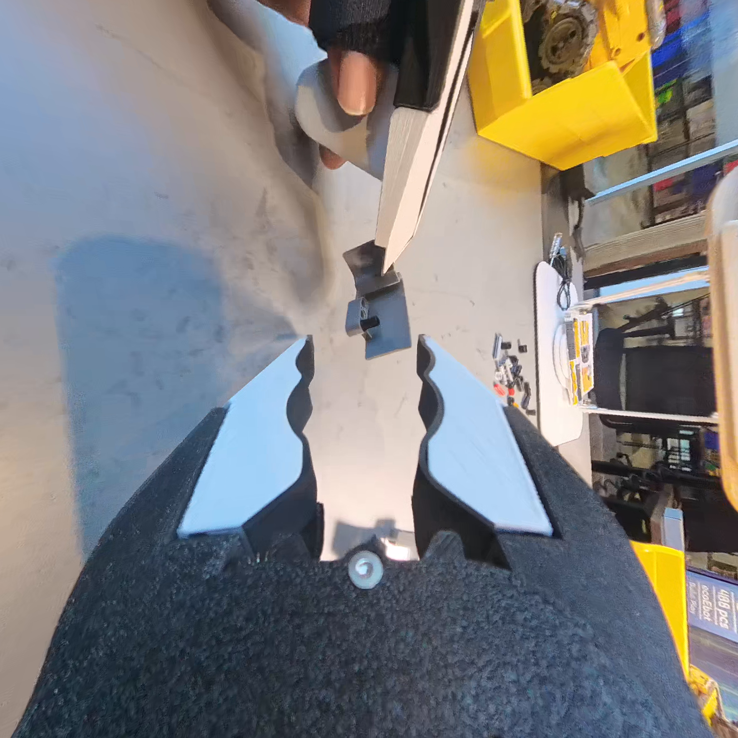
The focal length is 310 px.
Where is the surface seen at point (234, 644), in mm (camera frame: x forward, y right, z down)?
(43, -19, 39)

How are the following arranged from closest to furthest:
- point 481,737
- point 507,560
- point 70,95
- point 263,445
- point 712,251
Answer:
point 481,737
point 507,560
point 263,445
point 70,95
point 712,251

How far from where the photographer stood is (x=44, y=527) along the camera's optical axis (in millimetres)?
95

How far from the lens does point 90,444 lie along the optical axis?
10.3 cm

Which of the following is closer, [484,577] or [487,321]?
[484,577]

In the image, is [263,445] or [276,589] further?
[263,445]

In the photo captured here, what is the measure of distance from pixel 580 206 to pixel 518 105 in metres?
0.323

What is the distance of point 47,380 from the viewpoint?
9.7cm

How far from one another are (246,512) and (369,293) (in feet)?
0.392

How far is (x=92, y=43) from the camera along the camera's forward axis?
4.26 inches

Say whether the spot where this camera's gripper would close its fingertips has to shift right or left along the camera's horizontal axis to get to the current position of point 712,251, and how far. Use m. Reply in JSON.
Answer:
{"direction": "right", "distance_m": 0.320}

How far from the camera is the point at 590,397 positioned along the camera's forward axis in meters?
2.026

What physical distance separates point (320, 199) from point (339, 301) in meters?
0.056

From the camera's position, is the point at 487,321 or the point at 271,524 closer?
the point at 271,524

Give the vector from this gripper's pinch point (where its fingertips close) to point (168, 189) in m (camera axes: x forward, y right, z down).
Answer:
(-0.031, -0.079, -0.056)

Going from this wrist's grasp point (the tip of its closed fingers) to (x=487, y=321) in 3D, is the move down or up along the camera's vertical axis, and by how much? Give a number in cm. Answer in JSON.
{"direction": "up", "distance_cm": 3.1}

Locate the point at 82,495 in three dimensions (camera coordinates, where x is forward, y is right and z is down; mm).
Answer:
(101, -93, 41)

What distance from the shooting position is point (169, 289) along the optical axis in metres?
0.120

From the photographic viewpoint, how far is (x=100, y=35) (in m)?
0.110

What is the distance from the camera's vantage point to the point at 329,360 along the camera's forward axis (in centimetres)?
16.9

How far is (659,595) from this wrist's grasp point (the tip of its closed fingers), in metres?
0.504

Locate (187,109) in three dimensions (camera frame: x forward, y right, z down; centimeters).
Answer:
(12.7, -7.5, -10.7)

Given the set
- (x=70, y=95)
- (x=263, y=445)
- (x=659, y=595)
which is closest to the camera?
(x=263, y=445)

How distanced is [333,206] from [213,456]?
0.499ft

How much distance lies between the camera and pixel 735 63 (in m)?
2.721

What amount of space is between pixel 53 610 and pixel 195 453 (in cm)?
7.8

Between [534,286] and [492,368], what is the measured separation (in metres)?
0.151
